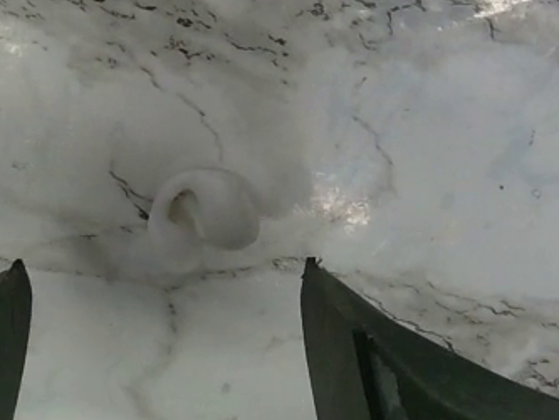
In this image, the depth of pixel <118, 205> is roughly 6 inches.
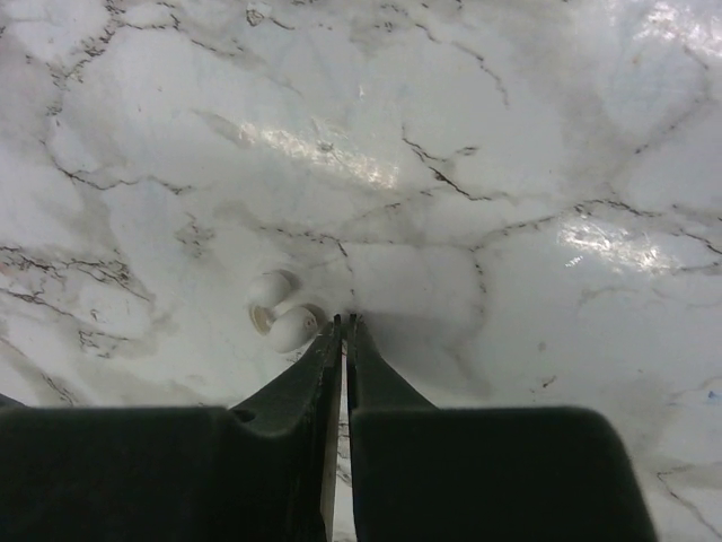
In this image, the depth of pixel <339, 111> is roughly 5 inches.
